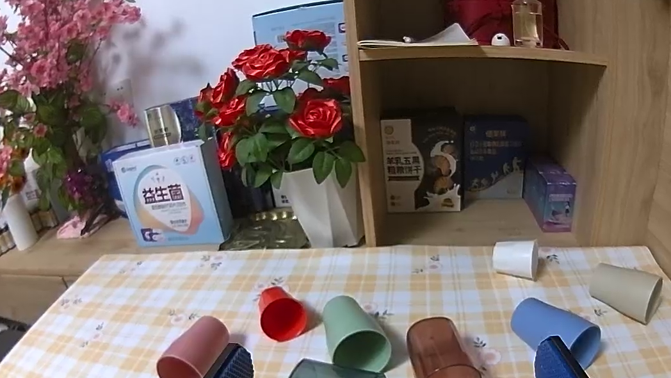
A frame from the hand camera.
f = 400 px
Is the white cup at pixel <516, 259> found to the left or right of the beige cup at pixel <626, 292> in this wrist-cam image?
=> left
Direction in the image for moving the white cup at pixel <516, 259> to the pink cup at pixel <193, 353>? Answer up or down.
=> down
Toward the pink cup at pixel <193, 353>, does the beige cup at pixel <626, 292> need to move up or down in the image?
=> down
